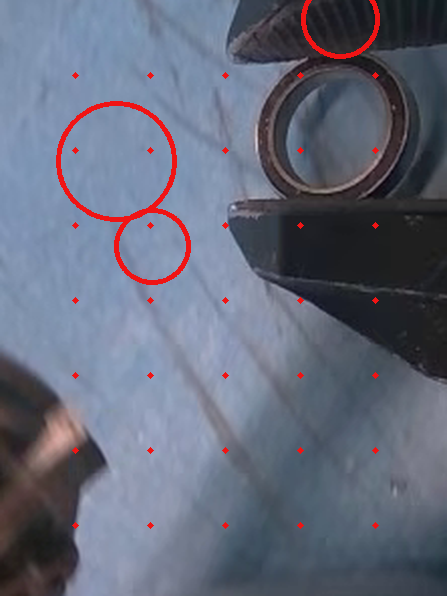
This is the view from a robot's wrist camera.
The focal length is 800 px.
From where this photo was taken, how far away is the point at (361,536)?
~101 millimeters
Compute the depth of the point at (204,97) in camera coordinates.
~119 millimeters
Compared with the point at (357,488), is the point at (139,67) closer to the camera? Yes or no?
no
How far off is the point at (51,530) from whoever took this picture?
~68 millimeters
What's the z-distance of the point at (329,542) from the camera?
~103 millimeters
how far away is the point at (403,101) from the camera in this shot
~96 millimeters
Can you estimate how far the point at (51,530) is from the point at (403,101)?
~63 millimeters
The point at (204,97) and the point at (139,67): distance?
~15 millimeters
